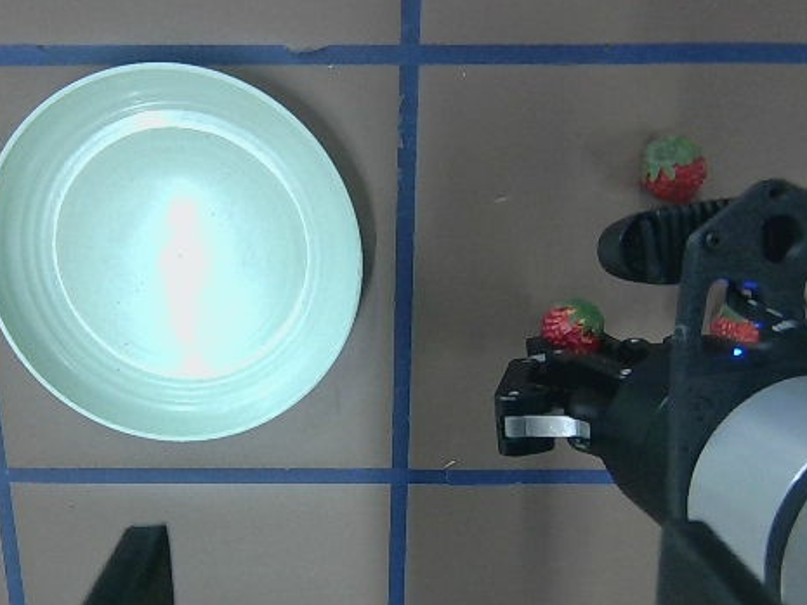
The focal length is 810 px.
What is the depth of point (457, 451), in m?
0.48
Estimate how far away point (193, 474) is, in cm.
48.4
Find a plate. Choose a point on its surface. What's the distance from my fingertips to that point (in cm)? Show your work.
Where the fingertips would meet: pixel (414, 537), depth ≈ 15.9 cm
Plate: pixel (170, 240), depth ≈ 43.6 cm
Forward = object depth − fingertip depth = 43.6 − 15.9 = 27.7 cm
Right of the fingertips ≈ -11.1 cm
Down from the fingertips ≈ -9.3 cm
Total distance = √(forward² + right² + down²) = √(27.7² + (-11.1)² + (-9.3)²) = 31.3 cm
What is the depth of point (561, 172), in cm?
42.7
